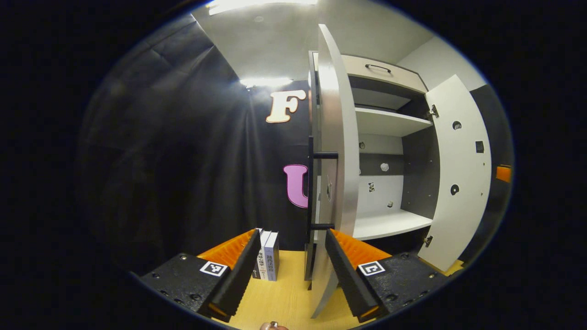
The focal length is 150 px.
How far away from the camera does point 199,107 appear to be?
1.523 feet

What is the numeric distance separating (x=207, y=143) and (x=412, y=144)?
0.83 meters

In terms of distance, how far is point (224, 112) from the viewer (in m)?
0.60

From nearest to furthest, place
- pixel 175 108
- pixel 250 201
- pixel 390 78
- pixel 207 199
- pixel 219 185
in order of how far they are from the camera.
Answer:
pixel 390 78 < pixel 175 108 < pixel 207 199 < pixel 219 185 < pixel 250 201

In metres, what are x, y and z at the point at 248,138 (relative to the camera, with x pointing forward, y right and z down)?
(0.741, -0.235, -0.178)

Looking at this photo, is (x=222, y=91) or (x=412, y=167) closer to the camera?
(x=412, y=167)

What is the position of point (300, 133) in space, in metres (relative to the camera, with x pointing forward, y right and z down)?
(0.679, 0.036, -0.187)

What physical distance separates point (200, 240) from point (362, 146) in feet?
2.67

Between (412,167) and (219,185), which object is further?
(219,185)

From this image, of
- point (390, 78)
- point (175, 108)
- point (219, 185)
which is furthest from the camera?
point (219, 185)

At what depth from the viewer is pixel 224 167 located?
63.7 cm

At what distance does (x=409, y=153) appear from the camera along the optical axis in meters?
0.44

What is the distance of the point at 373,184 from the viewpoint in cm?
51.4

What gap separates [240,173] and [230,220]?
28.1cm

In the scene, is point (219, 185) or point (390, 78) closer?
point (390, 78)

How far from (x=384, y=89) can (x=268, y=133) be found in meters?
0.58

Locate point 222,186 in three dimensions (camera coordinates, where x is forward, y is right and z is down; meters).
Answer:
(0.618, -0.325, 0.098)

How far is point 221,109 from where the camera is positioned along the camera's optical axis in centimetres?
58.2

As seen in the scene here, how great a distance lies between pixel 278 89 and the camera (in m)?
0.73

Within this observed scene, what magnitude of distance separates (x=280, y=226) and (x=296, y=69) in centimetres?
94.9

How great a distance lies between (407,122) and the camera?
1.018ft

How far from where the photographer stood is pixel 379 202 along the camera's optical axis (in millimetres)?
502

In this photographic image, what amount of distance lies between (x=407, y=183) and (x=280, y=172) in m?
0.57
